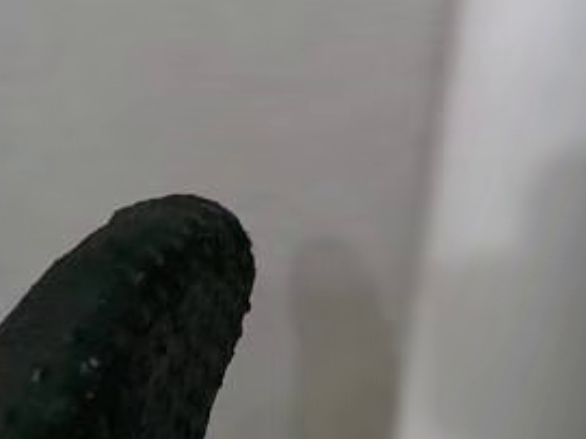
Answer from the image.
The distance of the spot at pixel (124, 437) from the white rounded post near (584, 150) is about 8.1 cm.
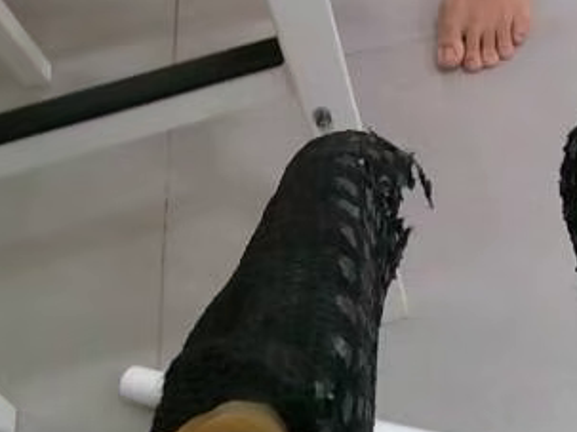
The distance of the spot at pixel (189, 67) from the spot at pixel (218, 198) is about 36.3 cm.
